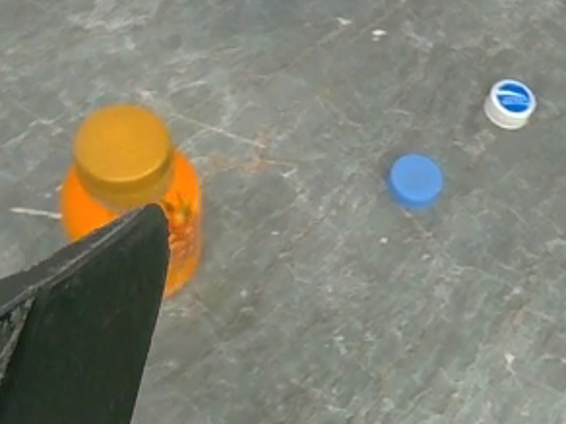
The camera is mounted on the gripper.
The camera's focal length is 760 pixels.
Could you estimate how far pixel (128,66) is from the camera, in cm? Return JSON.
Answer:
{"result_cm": 48.4}
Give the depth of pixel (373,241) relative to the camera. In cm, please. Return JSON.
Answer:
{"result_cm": 44.4}
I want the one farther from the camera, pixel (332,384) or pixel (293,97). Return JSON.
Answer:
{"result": "pixel (293,97)"}
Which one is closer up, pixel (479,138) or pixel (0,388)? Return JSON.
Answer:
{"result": "pixel (0,388)"}
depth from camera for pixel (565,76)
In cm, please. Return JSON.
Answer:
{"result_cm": 51.1}
